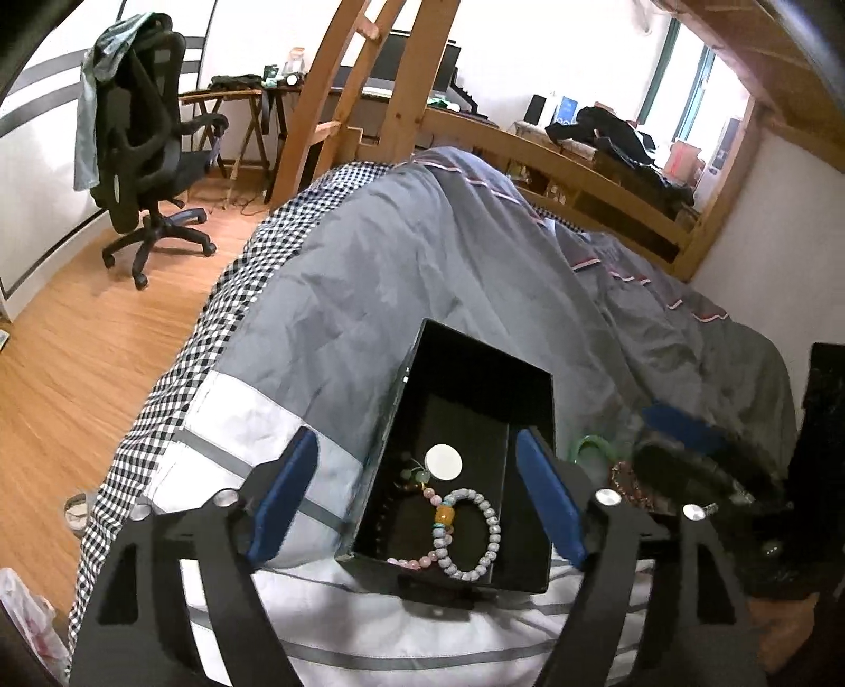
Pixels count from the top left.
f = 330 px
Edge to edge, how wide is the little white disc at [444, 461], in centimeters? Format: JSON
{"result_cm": 3.1}
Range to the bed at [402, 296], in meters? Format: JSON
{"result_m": 0.322}
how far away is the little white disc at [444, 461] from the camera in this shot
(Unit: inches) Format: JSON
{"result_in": 9.7}
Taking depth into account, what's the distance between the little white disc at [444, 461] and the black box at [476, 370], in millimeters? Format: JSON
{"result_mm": 78}
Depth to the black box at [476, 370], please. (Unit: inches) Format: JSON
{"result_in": 10.5}
